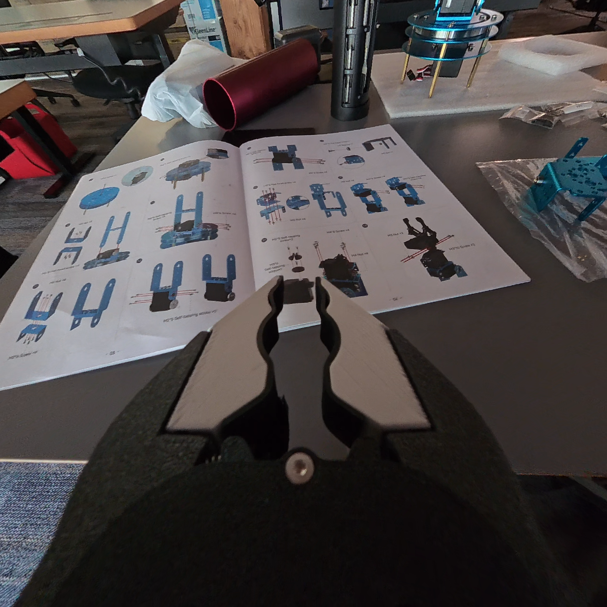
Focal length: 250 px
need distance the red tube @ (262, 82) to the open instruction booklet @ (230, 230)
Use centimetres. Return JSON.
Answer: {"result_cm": 27.4}
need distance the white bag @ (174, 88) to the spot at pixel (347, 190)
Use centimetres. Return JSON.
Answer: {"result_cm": 28.5}
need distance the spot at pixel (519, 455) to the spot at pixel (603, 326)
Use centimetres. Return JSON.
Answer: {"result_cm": 11.5}
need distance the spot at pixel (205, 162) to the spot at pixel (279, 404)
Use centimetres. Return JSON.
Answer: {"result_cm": 28.5}
